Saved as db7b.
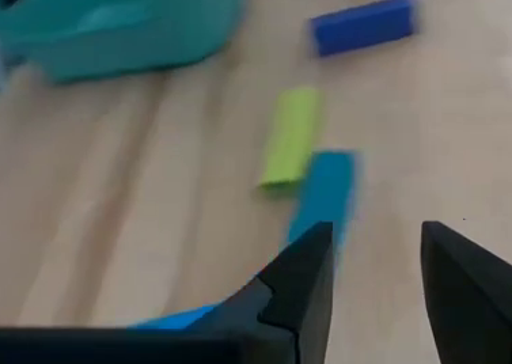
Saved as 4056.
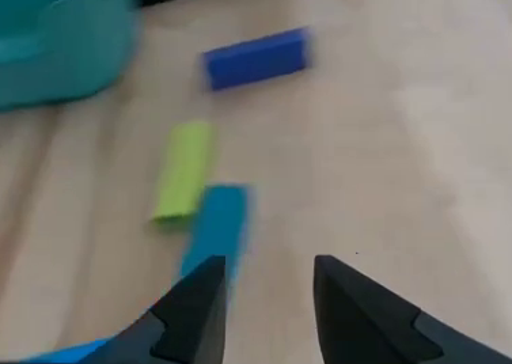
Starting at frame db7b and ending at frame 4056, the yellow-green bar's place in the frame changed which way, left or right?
left
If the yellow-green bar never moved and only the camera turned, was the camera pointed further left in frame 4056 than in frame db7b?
no
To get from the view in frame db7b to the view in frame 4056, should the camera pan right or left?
right
